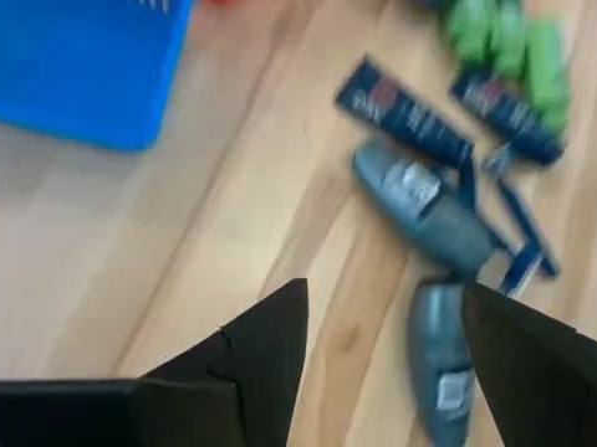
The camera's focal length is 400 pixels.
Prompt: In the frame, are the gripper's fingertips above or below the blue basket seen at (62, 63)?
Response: The gripper's fingertips appear below the blue basket seen at (62, 63) in the frame.

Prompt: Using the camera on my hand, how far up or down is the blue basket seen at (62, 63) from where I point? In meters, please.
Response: Approximately 0.07 m up.

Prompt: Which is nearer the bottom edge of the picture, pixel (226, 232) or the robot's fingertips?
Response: The robot's fingertips are closer to the bottom edge than pixel (226, 232).

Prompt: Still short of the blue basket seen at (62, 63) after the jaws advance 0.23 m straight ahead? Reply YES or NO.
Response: NO.

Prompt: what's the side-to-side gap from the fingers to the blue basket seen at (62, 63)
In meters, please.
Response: It comes to 0.17 m left.

